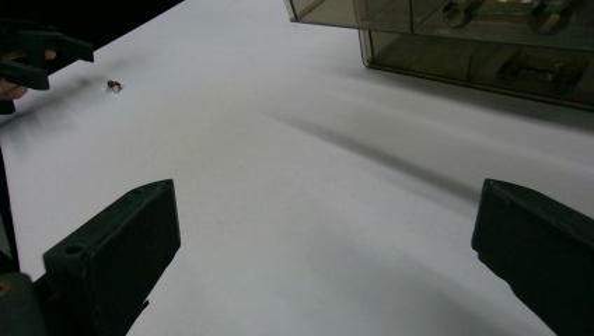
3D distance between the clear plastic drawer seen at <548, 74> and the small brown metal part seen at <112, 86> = 43.3 cm
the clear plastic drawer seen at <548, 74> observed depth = 16.8 cm
